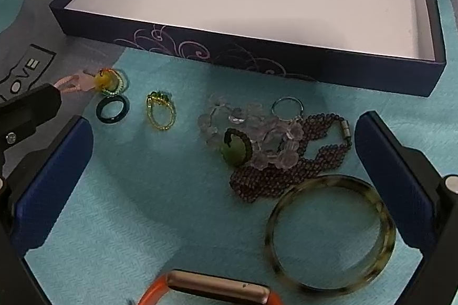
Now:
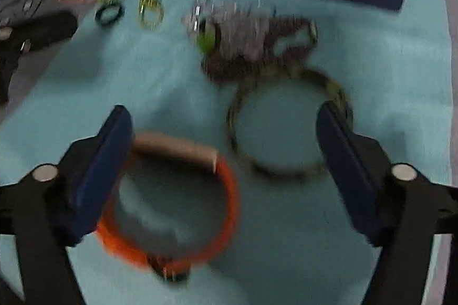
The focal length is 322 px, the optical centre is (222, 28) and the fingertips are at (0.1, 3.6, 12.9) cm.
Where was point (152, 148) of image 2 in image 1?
[190, 285]
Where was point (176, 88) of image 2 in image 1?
[203, 205]
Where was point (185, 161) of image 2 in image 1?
[230, 296]
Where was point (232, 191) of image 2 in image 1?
out of view
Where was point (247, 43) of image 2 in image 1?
[281, 156]
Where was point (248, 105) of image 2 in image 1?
[285, 220]
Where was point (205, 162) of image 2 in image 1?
[253, 297]
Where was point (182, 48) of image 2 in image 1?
[203, 157]
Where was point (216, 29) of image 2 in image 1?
[244, 142]
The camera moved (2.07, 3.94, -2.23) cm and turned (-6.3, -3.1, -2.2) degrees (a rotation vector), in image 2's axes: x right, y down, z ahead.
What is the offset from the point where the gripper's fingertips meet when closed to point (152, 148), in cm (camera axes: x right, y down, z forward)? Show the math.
In image 1: (190, 285)
Lens distortion: too large to triangulate
Depth by eye ≈ 13.1 cm
Right of the camera ≈ -3.0 cm
Down from the camera ≈ 5.3 cm
Offset = (right, down, depth) - fingertips = (-3.0, 5.3, 13.1) - (0.1, 3.6, 12.9) = (-3.1, 1.7, 0.2) cm
Between the fingers? maybe
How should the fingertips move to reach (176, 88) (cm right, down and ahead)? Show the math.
In image 1: (203, 205)
Lens distortion: too large to triangulate
Depth by eye ≈ 17.8 cm
Right of the camera = (x - centre x) · depth / focal length = (176 - 222) · 17.8 / 322 = -2.5 cm
Down from the camera = (y - centre y) · depth / focal length = (88 - 28) · 17.8 / 322 = 3.3 cm
Offset = (right, down, depth) - fingertips = (-2.5, 3.3, 17.8) - (0.1, 3.6, 12.9) = (-2.6, -0.3, 4.9) cm
Between the fingers? no
